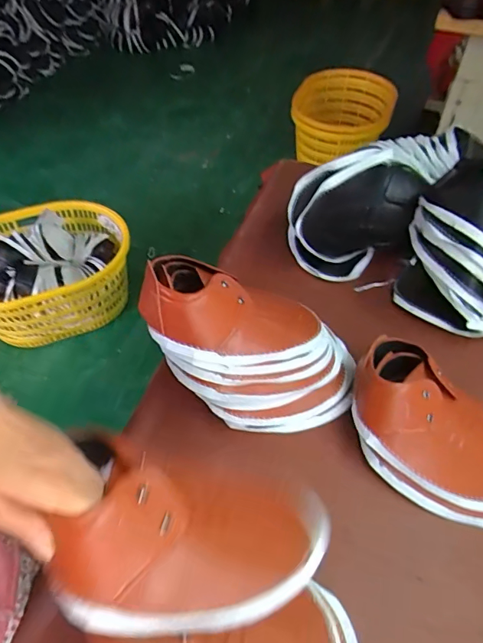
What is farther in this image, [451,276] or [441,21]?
[441,21]

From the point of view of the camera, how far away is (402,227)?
748mm

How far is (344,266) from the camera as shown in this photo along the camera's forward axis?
80.9cm

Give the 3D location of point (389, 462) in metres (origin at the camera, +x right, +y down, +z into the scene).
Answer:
(0.191, 0.181, 0.548)

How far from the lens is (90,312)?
1.539m

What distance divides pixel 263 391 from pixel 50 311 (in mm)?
1118

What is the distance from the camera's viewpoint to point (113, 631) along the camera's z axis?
0.984 ft

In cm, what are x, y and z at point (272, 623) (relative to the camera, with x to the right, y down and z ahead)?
(2.9, 28.7, 39.8)

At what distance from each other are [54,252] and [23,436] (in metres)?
1.387

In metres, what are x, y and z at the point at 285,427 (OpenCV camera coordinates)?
(0.061, 0.146, 0.592)

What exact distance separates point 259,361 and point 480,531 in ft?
1.163

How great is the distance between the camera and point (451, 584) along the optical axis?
49.3 centimetres

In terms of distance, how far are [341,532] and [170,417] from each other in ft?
0.868

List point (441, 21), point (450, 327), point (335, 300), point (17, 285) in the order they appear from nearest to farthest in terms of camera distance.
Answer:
point (450, 327) → point (335, 300) → point (17, 285) → point (441, 21)

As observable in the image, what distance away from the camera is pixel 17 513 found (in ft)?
0.996

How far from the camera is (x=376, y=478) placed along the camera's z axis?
1.859 ft

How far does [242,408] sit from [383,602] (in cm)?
27.5

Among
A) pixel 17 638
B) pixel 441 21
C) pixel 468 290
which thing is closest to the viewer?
pixel 17 638

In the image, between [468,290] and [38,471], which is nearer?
[38,471]

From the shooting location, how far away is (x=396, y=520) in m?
0.538

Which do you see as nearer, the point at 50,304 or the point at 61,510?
the point at 61,510

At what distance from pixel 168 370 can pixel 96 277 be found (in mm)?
998

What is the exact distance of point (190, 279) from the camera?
0.595 m
